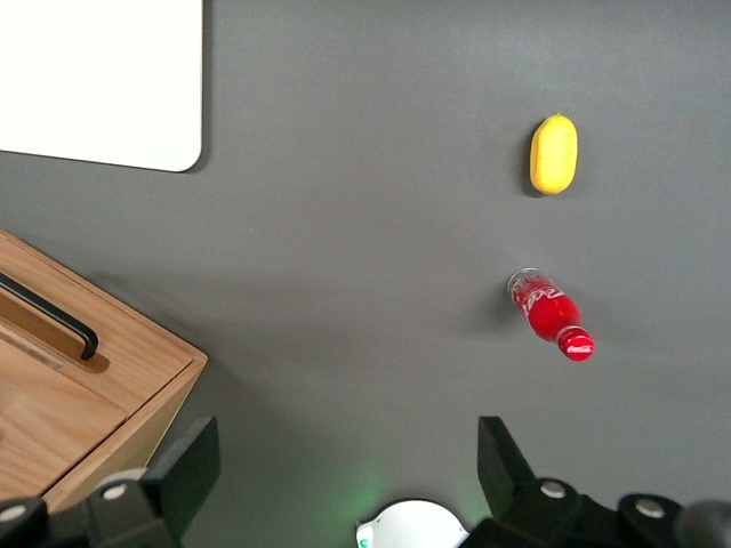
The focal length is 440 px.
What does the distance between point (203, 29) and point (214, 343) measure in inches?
15.78

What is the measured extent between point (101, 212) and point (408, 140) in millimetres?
413

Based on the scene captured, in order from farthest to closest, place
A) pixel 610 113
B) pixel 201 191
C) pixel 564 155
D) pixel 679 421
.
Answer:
pixel 679 421, pixel 201 191, pixel 610 113, pixel 564 155

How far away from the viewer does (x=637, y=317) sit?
57.4cm

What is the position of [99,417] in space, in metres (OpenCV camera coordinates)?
(-0.274, 0.144, 0.440)

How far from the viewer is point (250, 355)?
621mm

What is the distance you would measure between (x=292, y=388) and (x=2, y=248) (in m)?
0.42

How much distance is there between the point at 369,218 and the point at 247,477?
446 millimetres

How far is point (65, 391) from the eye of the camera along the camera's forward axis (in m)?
0.44

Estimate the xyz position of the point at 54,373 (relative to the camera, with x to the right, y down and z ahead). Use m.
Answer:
(-0.328, 0.103, 0.451)

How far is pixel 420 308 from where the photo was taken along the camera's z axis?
587mm

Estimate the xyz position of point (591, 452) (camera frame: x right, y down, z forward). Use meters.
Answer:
(0.318, 0.258, 0.631)

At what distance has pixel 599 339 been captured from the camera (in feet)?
1.92

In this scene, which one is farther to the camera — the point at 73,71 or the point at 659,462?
the point at 659,462

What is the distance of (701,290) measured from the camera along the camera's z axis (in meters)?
0.56

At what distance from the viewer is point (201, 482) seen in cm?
12.9

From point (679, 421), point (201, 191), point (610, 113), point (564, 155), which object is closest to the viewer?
point (564, 155)

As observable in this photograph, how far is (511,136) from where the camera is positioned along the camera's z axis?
523 mm

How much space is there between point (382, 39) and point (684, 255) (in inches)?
18.00

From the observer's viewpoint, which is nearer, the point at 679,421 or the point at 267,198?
the point at 267,198

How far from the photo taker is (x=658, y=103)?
50.4 centimetres

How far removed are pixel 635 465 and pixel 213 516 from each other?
65.2cm
